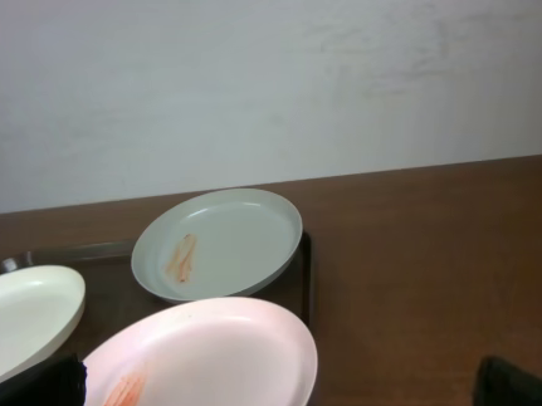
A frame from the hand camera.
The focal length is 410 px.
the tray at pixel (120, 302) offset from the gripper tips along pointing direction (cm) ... 27.6
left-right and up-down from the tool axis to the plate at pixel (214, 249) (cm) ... 7.2 left; 14.3 down
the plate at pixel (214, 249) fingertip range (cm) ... 36.7
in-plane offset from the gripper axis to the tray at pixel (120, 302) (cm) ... 16.4 left; 17.6 down
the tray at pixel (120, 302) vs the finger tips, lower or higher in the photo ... higher
